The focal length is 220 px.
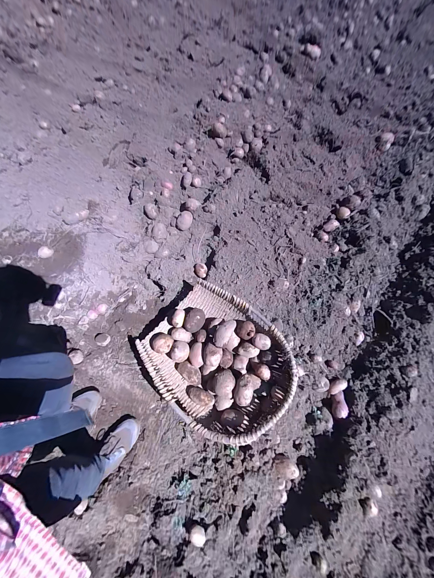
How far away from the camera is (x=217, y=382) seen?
819 millimetres

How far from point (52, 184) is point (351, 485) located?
6.435ft

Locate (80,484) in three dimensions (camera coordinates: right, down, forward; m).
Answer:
(-0.352, 0.505, 0.573)

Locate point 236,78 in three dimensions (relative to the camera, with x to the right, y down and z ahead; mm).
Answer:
(139, -1514, 1592)

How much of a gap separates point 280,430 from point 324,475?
0.795 feet

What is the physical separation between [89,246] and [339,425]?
4.525 feet

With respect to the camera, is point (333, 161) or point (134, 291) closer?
point (134, 291)

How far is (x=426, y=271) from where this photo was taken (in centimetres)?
118.2

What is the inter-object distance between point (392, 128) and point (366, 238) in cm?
99.3

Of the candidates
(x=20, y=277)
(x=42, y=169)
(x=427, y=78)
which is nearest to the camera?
(x=20, y=277)

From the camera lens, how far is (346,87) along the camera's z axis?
5.904 feet

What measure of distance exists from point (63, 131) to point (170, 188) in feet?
2.92

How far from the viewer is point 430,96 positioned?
169.9 centimetres

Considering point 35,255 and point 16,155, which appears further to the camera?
point 16,155

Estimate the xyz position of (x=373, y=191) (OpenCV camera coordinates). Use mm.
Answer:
(937, -588, 1331)

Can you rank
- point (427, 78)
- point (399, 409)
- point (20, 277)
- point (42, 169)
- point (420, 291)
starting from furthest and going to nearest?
point (427, 78), point (42, 169), point (420, 291), point (20, 277), point (399, 409)

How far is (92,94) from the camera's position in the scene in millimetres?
1585

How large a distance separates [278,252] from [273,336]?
0.50m

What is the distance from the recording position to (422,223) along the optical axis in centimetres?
139.9

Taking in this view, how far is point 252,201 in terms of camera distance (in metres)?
1.31

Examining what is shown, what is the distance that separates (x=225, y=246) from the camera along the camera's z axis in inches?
46.18

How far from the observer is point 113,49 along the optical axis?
167.8 centimetres
